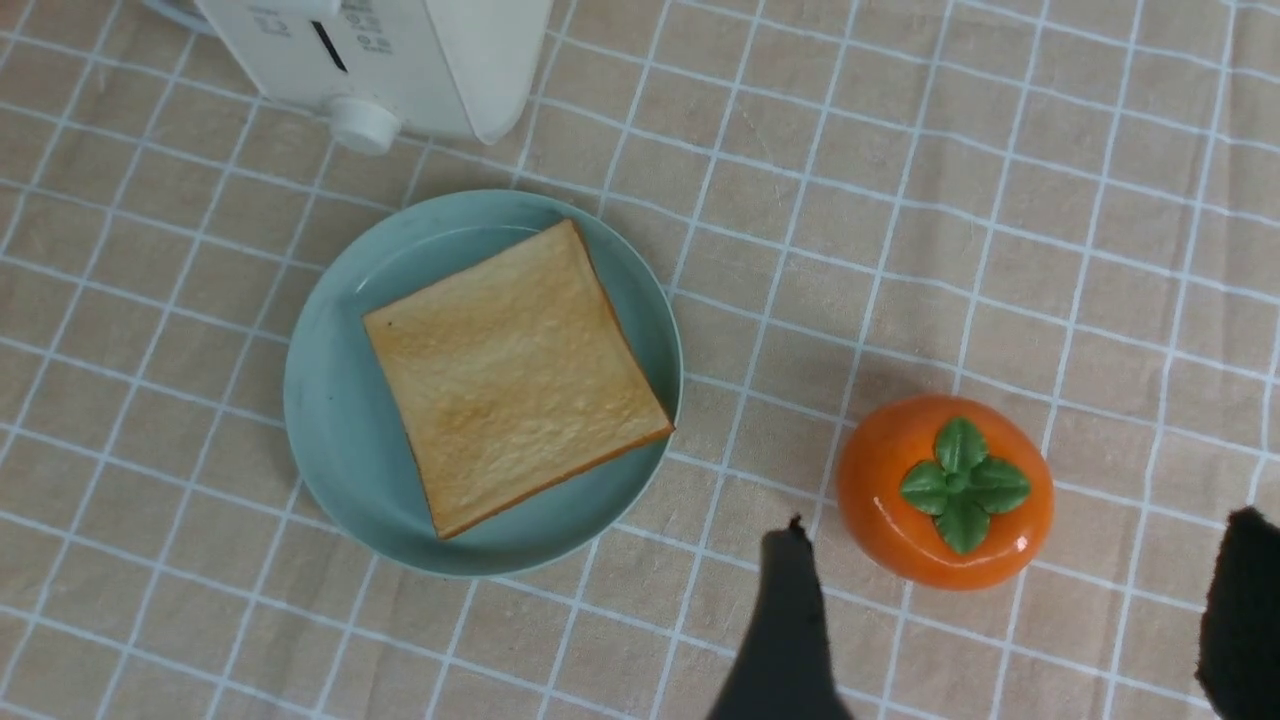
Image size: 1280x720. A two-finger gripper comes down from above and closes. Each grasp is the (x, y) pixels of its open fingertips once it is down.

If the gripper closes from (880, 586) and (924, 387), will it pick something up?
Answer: Yes

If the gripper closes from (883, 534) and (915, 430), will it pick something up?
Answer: No

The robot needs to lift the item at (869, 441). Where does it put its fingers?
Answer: [[902, 395], [938, 602]]

